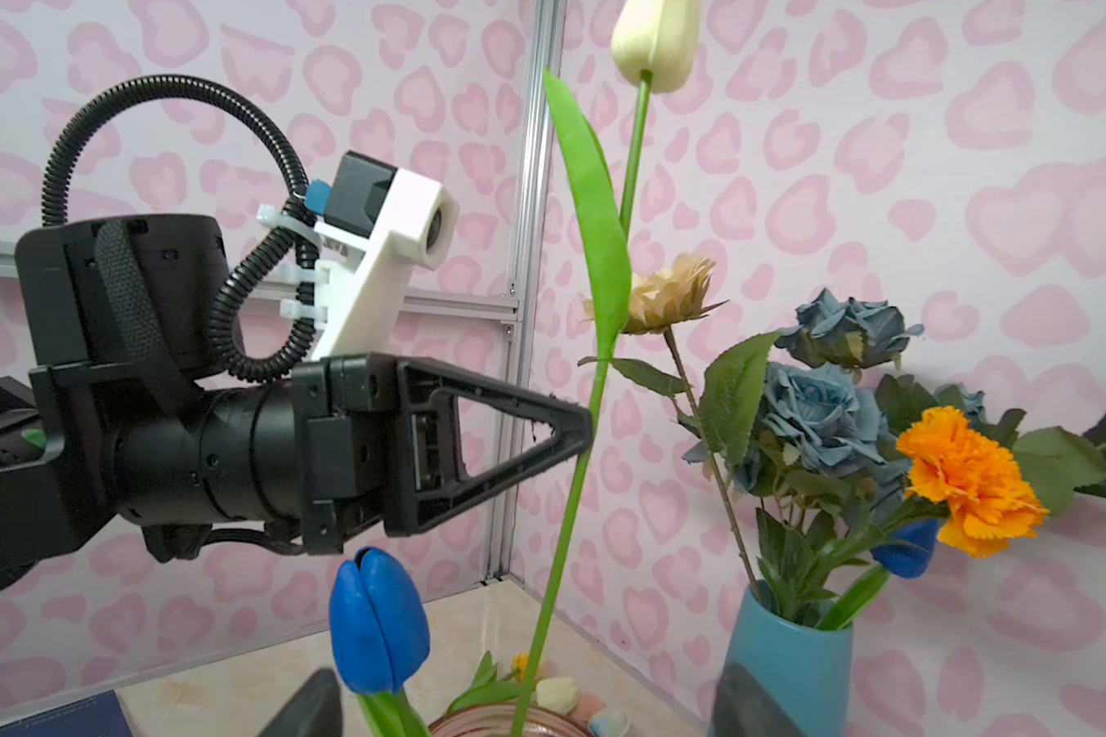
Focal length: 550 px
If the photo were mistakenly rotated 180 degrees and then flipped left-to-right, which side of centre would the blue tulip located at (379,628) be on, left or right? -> left
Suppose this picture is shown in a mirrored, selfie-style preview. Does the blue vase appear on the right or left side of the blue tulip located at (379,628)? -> left
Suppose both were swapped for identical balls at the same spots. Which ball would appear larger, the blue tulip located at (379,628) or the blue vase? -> the blue tulip
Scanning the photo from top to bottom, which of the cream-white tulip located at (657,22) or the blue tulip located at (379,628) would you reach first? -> the cream-white tulip
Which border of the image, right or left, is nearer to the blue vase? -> right
